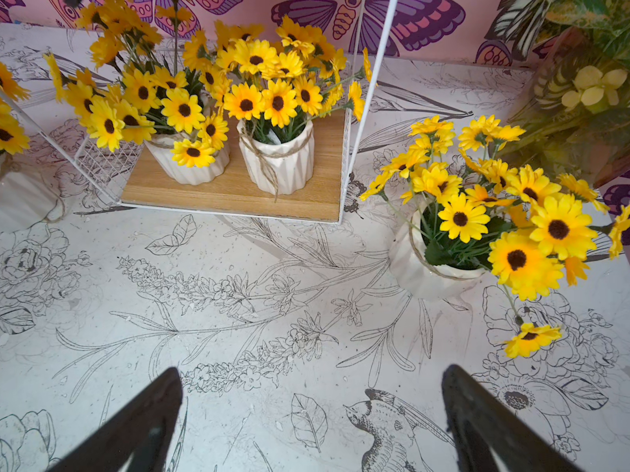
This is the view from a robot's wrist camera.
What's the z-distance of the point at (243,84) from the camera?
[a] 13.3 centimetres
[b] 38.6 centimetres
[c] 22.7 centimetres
c
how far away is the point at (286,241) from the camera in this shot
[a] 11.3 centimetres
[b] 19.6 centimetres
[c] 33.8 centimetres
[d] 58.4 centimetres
c
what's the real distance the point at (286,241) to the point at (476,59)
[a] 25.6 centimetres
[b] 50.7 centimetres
b
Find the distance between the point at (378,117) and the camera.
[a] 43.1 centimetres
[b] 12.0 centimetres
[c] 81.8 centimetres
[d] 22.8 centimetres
a
